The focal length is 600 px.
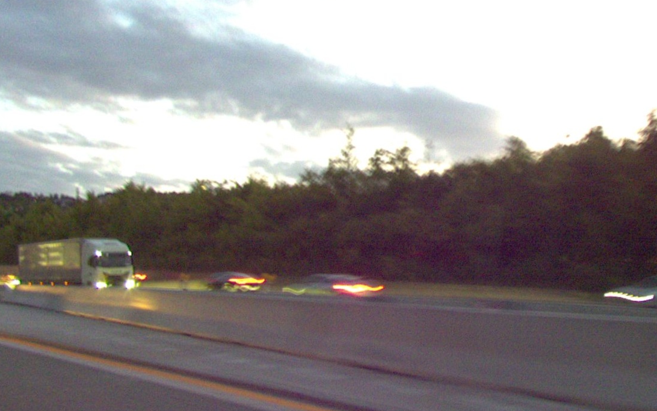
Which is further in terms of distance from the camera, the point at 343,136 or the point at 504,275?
the point at 343,136

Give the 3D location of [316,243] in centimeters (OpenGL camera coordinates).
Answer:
(-99, -336, -5489)

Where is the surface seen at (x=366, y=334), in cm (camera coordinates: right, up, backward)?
(52, -170, -804)

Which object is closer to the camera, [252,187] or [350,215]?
[350,215]

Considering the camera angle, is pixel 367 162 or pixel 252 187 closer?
pixel 367 162

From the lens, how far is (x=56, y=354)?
1054 centimetres

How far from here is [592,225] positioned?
33.5m

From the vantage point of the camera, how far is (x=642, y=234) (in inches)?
1303

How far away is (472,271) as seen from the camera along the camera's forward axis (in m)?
39.6

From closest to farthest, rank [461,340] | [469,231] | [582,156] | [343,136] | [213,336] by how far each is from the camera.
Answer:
[461,340] → [213,336] → [582,156] → [469,231] → [343,136]

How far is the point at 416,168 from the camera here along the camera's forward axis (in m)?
61.3

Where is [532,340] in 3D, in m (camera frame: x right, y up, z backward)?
(2.13, -1.36, -6.01)

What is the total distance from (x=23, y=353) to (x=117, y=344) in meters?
1.50

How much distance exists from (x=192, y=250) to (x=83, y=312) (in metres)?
56.3

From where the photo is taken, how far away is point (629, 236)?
3301 centimetres

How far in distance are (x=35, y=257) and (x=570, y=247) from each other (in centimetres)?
4127

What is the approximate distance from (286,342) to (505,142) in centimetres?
4610

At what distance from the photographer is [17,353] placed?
11.0 meters

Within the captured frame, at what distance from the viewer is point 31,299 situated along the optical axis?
25.0 m

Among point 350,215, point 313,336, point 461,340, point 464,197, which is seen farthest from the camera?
point 350,215

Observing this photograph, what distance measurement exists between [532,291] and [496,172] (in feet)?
36.6

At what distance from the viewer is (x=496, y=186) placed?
42413 millimetres

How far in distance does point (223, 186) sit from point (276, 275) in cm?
2418
